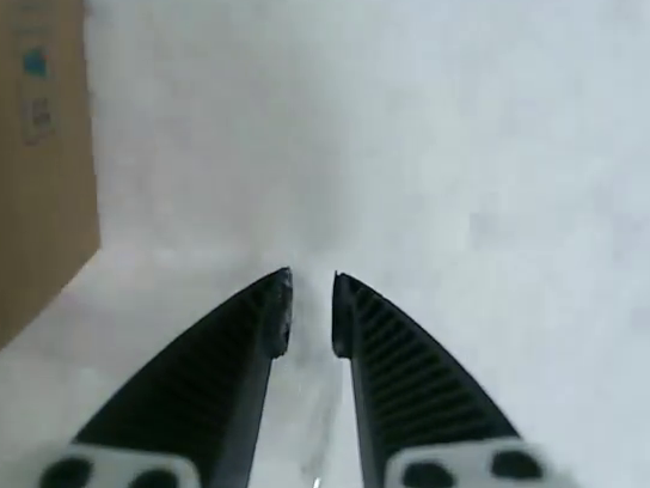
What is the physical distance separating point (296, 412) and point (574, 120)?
12.3 centimetres

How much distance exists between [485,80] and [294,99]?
0.173 ft

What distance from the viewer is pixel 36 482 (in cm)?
7.4

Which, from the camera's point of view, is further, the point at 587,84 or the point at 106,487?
the point at 587,84

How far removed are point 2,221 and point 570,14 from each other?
0.144 metres

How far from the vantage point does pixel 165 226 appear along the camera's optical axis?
157 mm

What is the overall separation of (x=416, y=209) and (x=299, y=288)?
0.042 metres

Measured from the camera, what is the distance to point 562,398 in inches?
7.05

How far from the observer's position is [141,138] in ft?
0.491

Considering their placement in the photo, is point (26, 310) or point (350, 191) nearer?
point (26, 310)

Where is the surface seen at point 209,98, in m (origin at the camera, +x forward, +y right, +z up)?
(0.147, -0.031, 0.039)

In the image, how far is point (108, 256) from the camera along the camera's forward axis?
159 mm

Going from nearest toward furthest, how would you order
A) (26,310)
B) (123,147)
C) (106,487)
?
(106,487), (26,310), (123,147)

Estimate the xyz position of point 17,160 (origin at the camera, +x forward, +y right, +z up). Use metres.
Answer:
(0.106, -0.060, 0.016)

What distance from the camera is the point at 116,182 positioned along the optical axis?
15.3cm

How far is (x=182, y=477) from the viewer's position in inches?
2.98

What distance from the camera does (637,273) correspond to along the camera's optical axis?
166mm

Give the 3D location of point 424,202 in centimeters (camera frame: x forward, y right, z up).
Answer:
(15.6, 2.9, 1.2)

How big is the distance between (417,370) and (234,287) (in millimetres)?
76

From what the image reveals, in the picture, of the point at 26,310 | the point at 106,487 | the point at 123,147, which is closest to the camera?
the point at 106,487

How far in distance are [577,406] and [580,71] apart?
0.108 m

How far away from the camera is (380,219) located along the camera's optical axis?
6.19 inches

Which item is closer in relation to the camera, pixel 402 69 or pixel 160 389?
pixel 160 389
